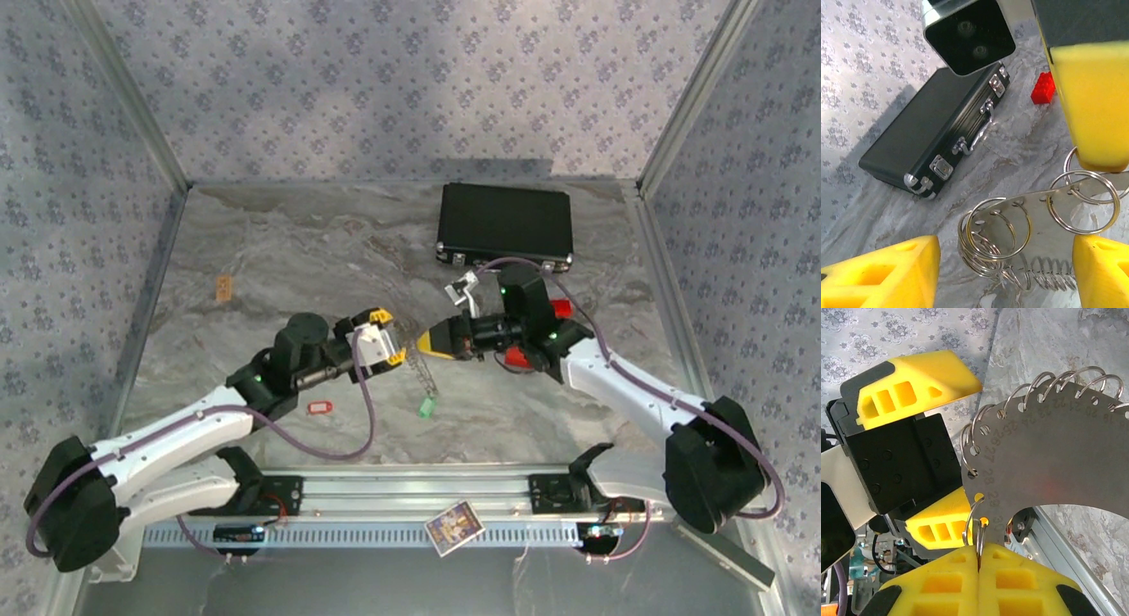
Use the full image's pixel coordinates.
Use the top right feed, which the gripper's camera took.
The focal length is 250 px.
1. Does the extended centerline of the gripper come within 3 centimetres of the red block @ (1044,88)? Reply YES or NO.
NO
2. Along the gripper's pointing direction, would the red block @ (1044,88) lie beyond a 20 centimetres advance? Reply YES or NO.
YES
